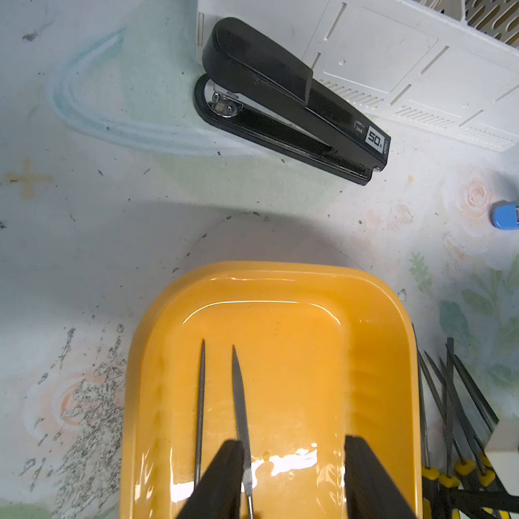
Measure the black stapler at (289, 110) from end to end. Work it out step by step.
Actual span ~ 14.5 cm
Opposite edges: (202, 58), (384, 167)
Span in pixels = sqrt((384 - 202)**2 + (167 - 58)**2) = 212 px
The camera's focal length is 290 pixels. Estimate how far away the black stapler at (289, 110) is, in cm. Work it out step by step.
Depth = focal length * actual span / span in pixels = 290 * 14.5 / 212 = 19.8 cm
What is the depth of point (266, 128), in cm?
22.4
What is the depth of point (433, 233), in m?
0.284
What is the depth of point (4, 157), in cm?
17.6
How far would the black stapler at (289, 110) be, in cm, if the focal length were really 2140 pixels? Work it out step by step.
Depth = focal length * actual span / span in pixels = 2140 * 14.5 / 212 = 146.4 cm
